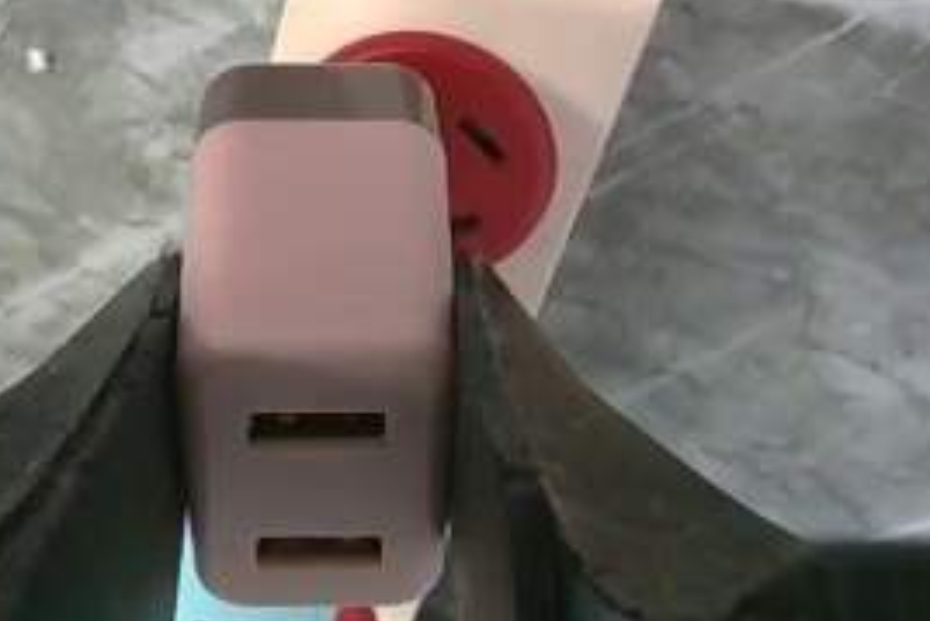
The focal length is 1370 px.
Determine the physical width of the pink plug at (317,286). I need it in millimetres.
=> 24 mm
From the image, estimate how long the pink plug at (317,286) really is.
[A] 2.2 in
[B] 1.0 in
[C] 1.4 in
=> [A] 2.2 in
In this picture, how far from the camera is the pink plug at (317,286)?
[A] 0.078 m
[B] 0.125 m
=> [B] 0.125 m
